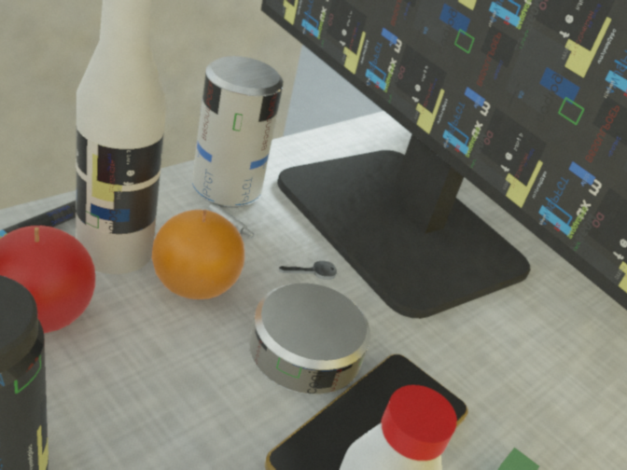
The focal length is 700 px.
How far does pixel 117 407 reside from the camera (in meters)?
0.454

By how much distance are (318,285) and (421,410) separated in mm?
239

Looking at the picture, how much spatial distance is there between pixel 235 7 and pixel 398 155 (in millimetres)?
428

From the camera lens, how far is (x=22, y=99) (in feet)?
2.967

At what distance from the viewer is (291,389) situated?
48.8 cm

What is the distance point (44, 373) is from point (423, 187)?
15.55 inches

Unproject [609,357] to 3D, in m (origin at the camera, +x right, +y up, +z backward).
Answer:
(0.251, -0.104, -0.592)

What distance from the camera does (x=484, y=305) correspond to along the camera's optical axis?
612 mm

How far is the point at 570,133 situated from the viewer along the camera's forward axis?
0.499 meters

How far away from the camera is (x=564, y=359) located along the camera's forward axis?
579 mm

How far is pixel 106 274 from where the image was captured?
1.792ft

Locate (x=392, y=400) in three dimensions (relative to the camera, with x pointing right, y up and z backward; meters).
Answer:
(0.034, -0.071, -0.302)

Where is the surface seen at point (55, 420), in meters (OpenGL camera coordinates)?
(-0.160, -0.115, -0.438)

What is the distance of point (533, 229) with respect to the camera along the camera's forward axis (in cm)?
54.4

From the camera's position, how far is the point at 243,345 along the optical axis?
1.700 feet

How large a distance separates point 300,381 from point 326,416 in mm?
29
